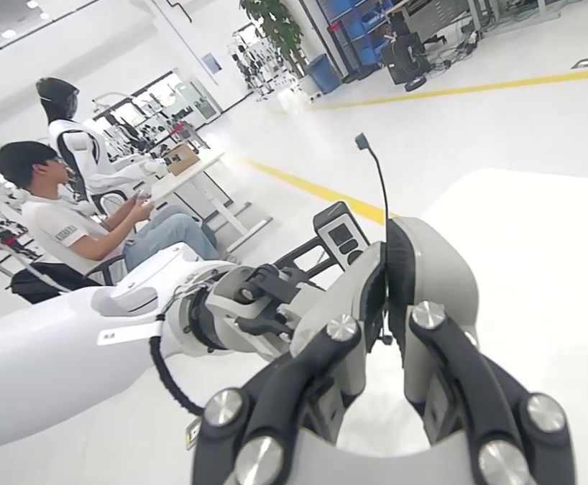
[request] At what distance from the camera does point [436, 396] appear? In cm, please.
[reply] ~7.6 cm
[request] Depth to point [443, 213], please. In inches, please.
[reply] ~18.9 in
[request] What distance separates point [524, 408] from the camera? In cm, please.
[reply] ~5.7 cm
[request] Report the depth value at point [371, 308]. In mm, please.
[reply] ~98 mm
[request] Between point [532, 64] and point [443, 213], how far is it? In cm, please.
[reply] ~261.0 cm
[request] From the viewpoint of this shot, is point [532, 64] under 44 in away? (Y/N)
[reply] N
